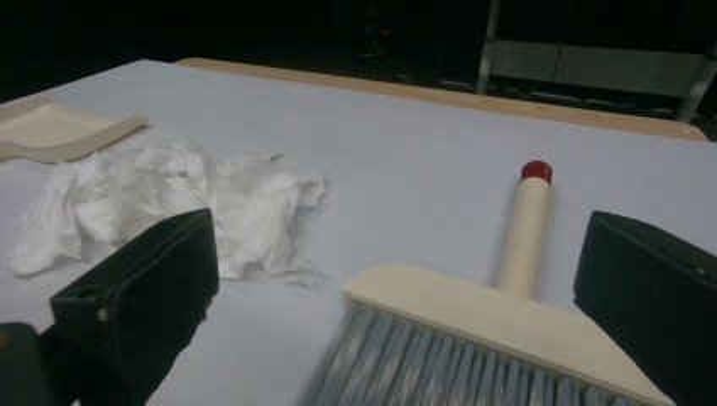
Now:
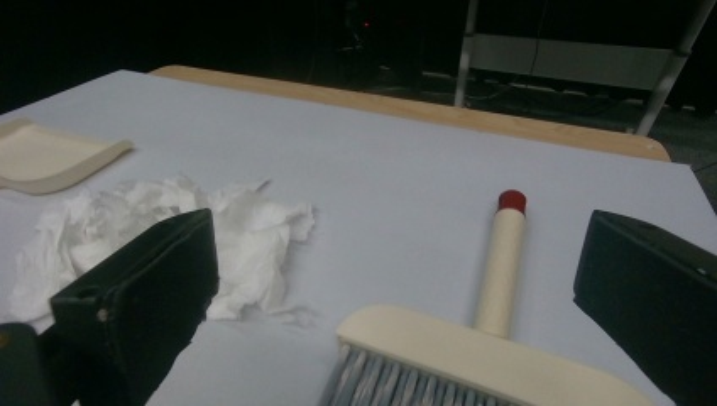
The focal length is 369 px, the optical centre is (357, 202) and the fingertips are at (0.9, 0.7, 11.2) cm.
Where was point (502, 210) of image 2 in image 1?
[526, 179]
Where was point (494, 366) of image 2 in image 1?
[518, 326]
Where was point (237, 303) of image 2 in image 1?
[239, 261]
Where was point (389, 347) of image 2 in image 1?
[400, 305]
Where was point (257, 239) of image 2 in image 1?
[265, 201]
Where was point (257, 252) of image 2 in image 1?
[264, 214]
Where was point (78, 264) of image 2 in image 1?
[81, 221]
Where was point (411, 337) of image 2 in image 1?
[425, 295]
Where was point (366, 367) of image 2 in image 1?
[374, 327]
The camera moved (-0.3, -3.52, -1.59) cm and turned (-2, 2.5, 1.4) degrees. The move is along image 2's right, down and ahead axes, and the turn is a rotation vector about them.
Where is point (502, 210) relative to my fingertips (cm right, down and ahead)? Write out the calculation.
Match in image 1: (526, 179)
Lens distortion: small
Corrected for the turn = (526, 179) rotated by (2, -2.5, -1.4) degrees = (507, 163)
Shift in y = 163 - 210 = -47 px
Pixels from centre = 163 - 202 = -39 px
Depth = (focal length × move down - pixels from centre × move ahead) / shift = (369 × (-3.52) - (-39) × (-1.59)) / (-47) = (-1298.88 - 62.01) / (-47) = -1360.89 / (-47) = 29.0 cm
Right of the camera = (x - centre x) × depth / focal length = (502 - 357) × 29.0 / 369 = 11.4 cm
Down from the camera = (y - centre y) × depth / focal length = (210 - 202) × 29.0 / 369 = 0.6 cm
Offset = (right, down, depth) - fingertips = (11.4, 0.6, 29.0) - (0.9, 0.7, 11.2) = (10.5, -0.1, 17.8) cm
Between the fingers? no
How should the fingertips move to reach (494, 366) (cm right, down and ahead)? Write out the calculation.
Match in image 1: (518, 326)
Lens distortion: small
Corrected for the turn = (518, 326) rotated by (2, -2.5, -1.4) degrees = (500, 306)
Shift in y = 306 - 366 = -60 px
Pixels from centre = 306 - 202 = 104 px
Depth = (focal length × move down - pixels from centre × move ahead) / shift = (369 × (-3.52) - 104 × (-1.59)) / (-60) = (-1298.88 - (-165.36)) / (-60) = -1133.52 / (-60) = 18.9 cm
Right of the camera = (x - centre x) × depth / focal length = (494 - 357) × 18.9 / 369 = 7.0 cm
Down from the camera = (y - centre y) × depth / focal length = (366 - 202) × 18.9 / 369 = 8.4 cm
Offset = (right, down, depth) - fingertips = (7.0, 8.4, 18.9) - (0.9, 0.7, 11.2) = (6.1, 7.7, 7.7) cm
Between the fingers? no
